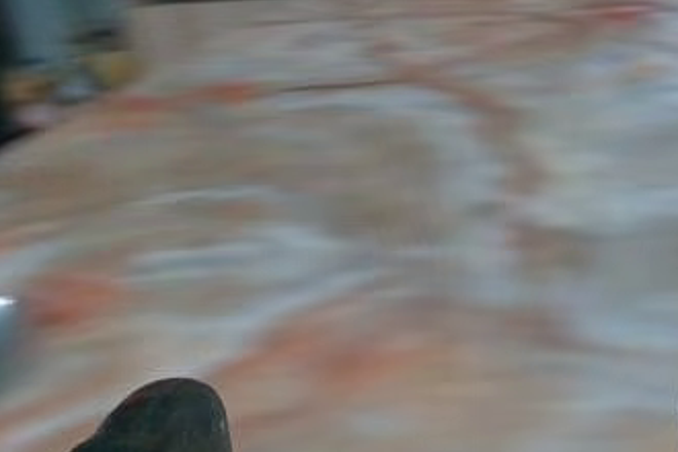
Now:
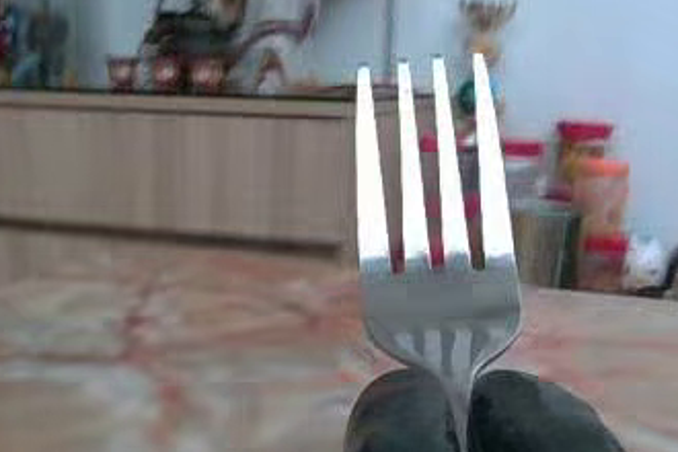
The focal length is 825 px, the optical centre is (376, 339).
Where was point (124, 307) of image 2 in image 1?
[360, 38]
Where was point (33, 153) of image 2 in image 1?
out of view
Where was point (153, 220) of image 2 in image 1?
out of view
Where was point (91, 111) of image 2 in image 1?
out of view
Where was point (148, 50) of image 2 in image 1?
out of view
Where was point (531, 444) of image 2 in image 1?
on the gripper
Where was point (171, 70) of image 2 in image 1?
out of view
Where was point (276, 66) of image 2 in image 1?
out of view
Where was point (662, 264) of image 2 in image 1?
out of view
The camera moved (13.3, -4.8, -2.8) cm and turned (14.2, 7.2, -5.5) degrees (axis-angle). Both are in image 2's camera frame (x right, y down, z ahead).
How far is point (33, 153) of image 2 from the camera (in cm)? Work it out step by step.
Same point in image 1: out of view, so can't triangulate
Depth by eye: about 106.2 cm
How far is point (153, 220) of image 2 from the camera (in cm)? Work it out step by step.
Same point in image 1: out of view, so can't triangulate
Depth by eye: about 104.8 cm
